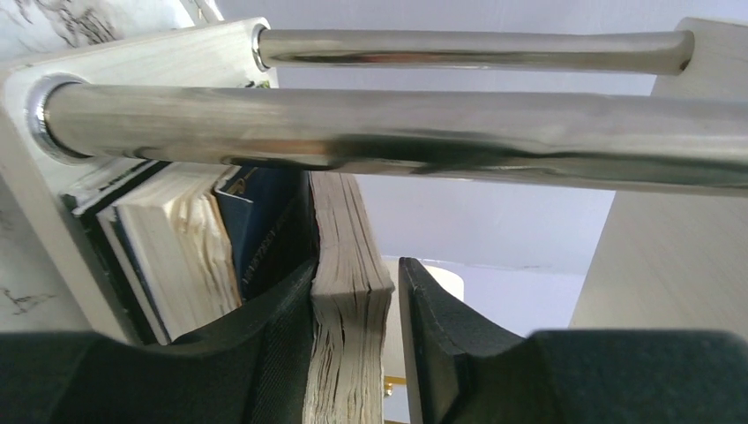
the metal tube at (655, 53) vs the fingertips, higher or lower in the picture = higher
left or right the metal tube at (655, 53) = right
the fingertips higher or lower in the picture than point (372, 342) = higher
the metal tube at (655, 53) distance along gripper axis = 0.13 m
